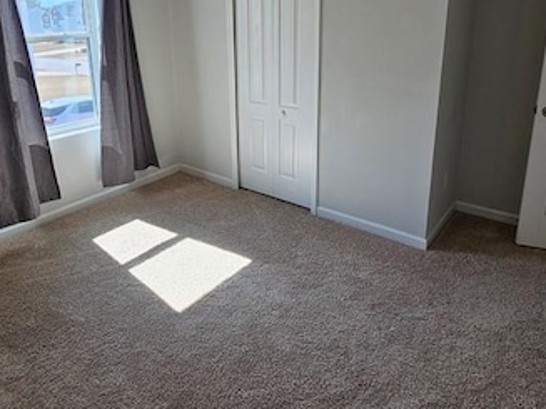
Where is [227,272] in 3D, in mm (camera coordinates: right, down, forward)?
(-276, 373, 2643)

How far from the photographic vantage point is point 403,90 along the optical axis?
258 cm

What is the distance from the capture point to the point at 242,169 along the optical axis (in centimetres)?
368

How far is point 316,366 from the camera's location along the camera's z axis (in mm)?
2041

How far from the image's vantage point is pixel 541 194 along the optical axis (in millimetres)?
2788

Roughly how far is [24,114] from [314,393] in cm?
240

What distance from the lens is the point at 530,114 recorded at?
2.86 meters

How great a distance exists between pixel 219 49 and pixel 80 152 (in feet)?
4.50

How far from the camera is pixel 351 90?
277 centimetres

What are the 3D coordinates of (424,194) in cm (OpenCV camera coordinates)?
(93, -9, 275)

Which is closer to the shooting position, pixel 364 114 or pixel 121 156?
pixel 364 114

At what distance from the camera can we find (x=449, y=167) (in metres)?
3.06

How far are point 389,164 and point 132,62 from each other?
6.97 ft

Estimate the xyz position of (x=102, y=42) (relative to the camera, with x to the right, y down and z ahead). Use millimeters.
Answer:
(-1303, -1243, 3042)

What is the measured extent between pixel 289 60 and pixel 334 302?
5.43 feet

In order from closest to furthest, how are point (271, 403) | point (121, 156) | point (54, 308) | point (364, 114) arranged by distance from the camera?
point (271, 403)
point (54, 308)
point (364, 114)
point (121, 156)

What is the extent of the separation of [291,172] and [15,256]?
77.7 inches

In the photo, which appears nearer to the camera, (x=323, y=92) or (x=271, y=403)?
(x=271, y=403)

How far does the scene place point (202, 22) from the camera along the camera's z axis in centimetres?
333

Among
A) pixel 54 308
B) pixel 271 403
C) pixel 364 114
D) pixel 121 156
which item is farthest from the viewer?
pixel 121 156

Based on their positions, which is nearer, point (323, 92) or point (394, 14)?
point (394, 14)

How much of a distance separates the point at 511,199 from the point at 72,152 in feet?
10.6

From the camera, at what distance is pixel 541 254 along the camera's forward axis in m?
2.84
